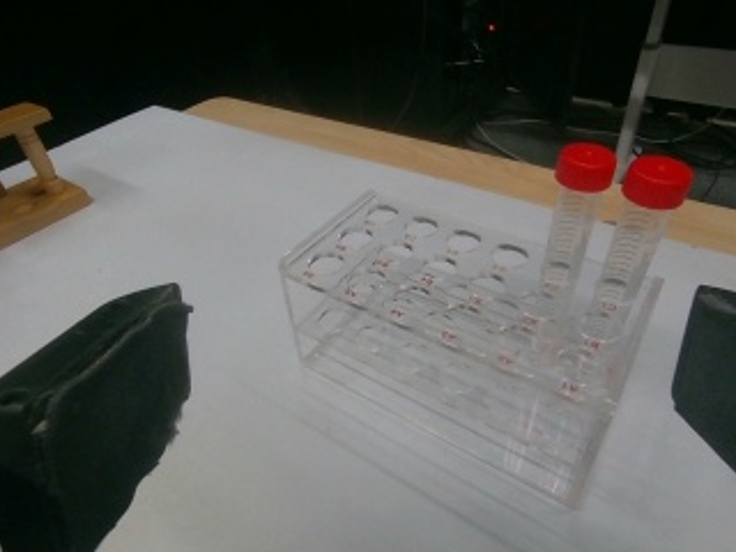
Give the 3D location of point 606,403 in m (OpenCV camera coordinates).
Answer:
(0.080, 0.043, 0.166)

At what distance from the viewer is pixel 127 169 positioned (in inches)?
19.36

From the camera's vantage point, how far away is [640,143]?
171.7cm

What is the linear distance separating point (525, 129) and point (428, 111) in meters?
0.524

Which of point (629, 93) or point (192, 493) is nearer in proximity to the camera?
point (192, 493)

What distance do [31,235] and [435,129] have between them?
1399 mm

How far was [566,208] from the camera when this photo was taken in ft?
0.634

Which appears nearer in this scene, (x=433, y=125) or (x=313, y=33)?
(x=313, y=33)

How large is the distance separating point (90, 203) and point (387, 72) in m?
1.249

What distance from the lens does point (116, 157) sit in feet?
1.690

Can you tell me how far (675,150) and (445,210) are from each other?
5.468 feet

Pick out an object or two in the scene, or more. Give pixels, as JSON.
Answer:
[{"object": "clear rack", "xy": [468, 346]}]

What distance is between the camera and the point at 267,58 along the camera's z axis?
155.7cm

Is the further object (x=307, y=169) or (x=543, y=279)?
(x=307, y=169)

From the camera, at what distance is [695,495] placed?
0.209m

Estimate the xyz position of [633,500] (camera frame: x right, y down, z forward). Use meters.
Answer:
(0.114, 0.096, 0.210)

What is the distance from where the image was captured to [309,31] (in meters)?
1.486

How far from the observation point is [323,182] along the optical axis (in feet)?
1.449
